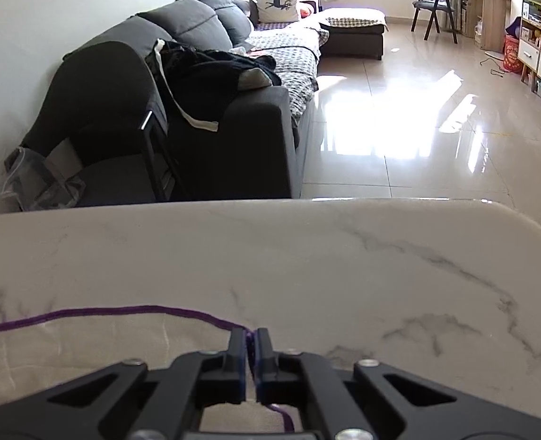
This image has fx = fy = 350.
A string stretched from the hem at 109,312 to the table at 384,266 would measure 23.1 centimeters.
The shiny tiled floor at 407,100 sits 215.1 centimeters from the camera.
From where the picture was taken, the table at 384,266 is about 26.9 centimeters away.
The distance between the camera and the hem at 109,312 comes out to 27.0 centimeters.
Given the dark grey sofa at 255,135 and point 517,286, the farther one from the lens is the dark grey sofa at 255,135.
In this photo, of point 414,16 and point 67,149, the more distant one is point 414,16.
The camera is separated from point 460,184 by 148.0 centimeters.
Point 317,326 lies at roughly 23.9 centimeters from the camera.
